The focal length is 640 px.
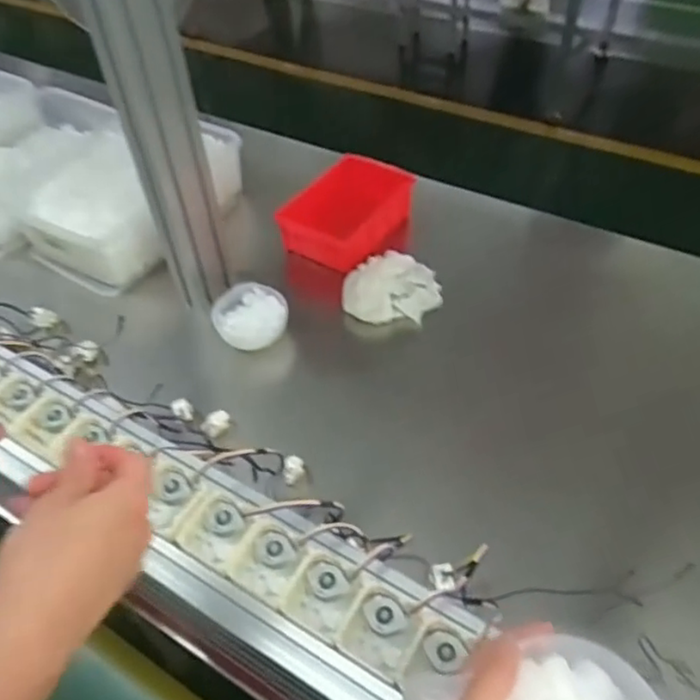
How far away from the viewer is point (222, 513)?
0.531m

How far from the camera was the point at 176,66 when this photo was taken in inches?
28.66

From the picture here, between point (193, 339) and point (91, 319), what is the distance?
0.489 ft

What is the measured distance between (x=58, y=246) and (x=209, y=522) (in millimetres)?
590

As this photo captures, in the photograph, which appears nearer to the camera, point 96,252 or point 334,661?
point 334,661

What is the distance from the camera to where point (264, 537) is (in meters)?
0.520

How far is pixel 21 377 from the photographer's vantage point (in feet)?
2.096

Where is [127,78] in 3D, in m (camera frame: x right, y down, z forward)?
(-0.241, -0.294, 0.695)

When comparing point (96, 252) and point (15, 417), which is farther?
point (96, 252)

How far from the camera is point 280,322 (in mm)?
844

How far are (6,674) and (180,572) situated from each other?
0.228 meters

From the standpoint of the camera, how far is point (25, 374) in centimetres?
64.1

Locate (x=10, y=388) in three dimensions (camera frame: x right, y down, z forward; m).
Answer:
(-0.334, 0.038, 0.632)

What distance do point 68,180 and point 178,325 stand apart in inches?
11.80

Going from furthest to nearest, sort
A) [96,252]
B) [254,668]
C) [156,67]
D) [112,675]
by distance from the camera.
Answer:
[112,675], [96,252], [156,67], [254,668]

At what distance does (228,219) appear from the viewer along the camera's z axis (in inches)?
43.92

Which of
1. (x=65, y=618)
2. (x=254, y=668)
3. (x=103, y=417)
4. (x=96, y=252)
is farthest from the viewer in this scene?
(x=96, y=252)

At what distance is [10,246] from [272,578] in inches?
30.74

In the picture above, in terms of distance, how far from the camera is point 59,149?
1.119m

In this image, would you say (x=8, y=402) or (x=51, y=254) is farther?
(x=51, y=254)

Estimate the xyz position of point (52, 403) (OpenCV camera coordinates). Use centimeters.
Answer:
(-28.8, 5.2, 62.3)

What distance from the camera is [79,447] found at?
0.407m

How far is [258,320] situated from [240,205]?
0.342 meters
